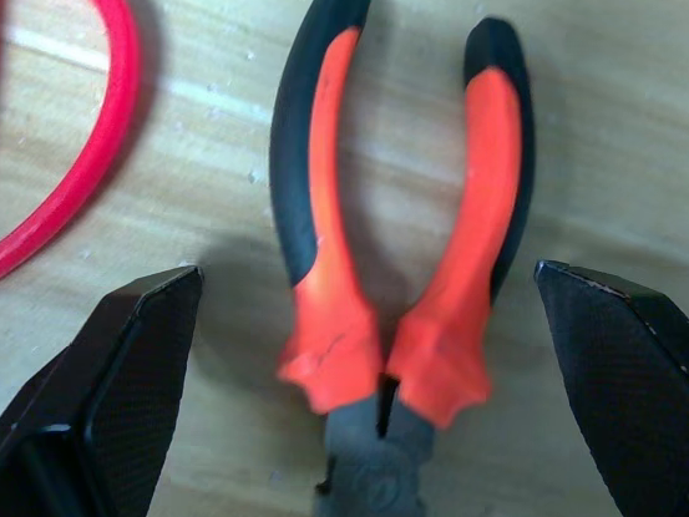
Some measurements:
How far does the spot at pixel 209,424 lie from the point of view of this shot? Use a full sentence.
Seen from the camera, the spot at pixel 209,424 lies at a depth of 4.1 inches.
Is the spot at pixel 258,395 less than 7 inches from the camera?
yep
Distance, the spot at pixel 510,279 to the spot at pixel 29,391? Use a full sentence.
Measured point to point, the spot at pixel 510,279 and the spot at pixel 29,391 are 3.8 inches apart.
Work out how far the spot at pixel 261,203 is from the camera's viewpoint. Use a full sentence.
The image puts the spot at pixel 261,203 at a depth of 4.4 inches.
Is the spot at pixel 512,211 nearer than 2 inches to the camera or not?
nope
